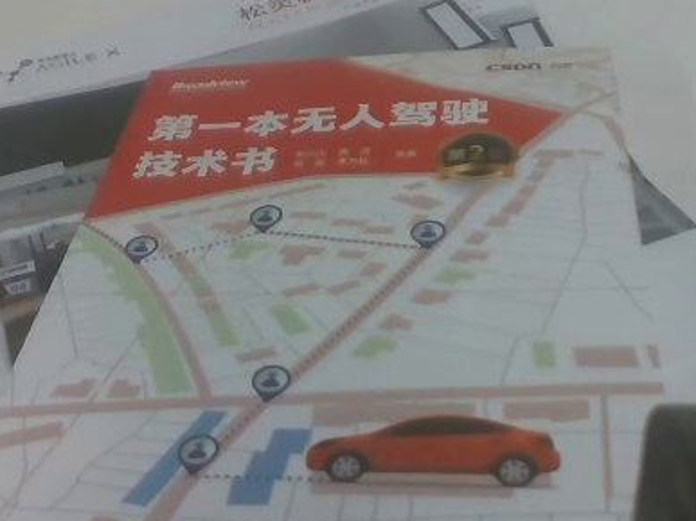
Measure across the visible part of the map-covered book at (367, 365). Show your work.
Physical size ≈ 17.8 cm
Edges: (27, 341), (662, 387)
Apparent size = √((662 - 27)² + (387 - 341)²) = 637 px
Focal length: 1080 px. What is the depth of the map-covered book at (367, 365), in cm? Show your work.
Depth = focal length × physical size / apparent size = 1080 × 17.8 / 637 = 30.2 cm
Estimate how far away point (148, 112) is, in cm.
40.9
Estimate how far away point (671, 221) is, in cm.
33.8
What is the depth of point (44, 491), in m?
0.279
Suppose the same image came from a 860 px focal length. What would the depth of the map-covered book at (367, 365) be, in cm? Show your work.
Depth = focal length × physical size / apparent size = 860 × 17.8 / 637 = 24.0 cm
